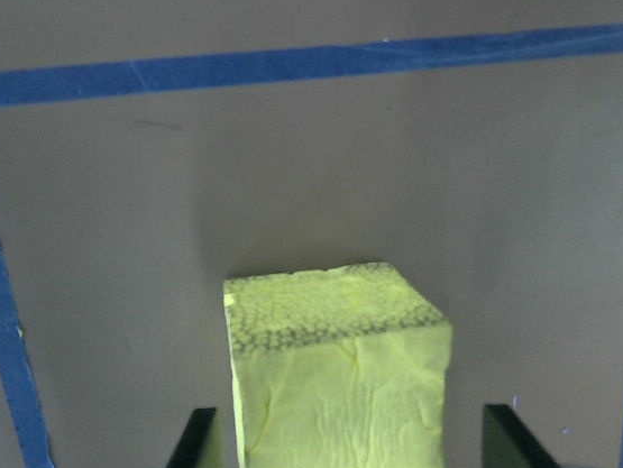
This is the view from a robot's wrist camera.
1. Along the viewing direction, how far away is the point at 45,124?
The depth is 0.159 m.
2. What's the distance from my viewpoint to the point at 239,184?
Around 0.174 m.
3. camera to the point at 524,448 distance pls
It's about 0.123 m away.
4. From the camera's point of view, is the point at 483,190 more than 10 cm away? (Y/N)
Y.
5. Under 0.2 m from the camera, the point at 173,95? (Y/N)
Y.
